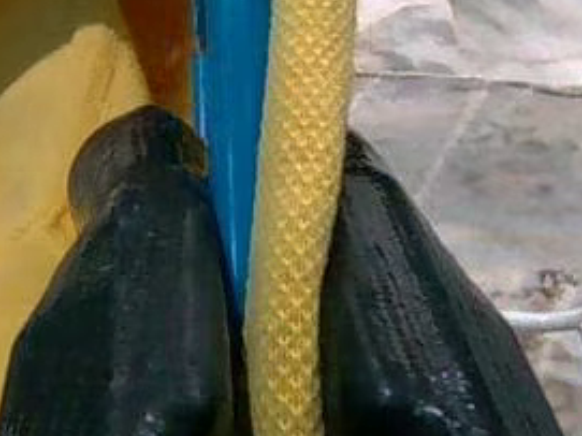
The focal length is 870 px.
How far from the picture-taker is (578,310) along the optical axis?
958 mm

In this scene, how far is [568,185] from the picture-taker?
1212 mm

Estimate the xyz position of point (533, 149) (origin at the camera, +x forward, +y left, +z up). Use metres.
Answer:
(1.215, -0.320, 0.095)

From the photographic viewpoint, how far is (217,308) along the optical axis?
6.2 cm

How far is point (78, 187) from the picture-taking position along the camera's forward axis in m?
0.088

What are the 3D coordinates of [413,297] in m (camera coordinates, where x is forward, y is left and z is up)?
(0.061, -0.008, -0.005)

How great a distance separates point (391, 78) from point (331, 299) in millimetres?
1135

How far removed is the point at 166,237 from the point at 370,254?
1.5 centimetres

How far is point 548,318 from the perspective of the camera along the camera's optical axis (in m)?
0.973

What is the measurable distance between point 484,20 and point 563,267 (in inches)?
14.74

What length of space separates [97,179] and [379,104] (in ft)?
3.559

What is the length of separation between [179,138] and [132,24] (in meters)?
0.056

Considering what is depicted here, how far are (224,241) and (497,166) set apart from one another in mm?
1146

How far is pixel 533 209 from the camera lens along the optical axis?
117.3 centimetres

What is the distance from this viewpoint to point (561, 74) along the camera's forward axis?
129.8 cm

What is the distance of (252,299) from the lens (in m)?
0.064

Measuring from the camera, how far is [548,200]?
118.9cm

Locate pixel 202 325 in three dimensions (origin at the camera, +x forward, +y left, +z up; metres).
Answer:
(0.059, 0.006, -0.007)
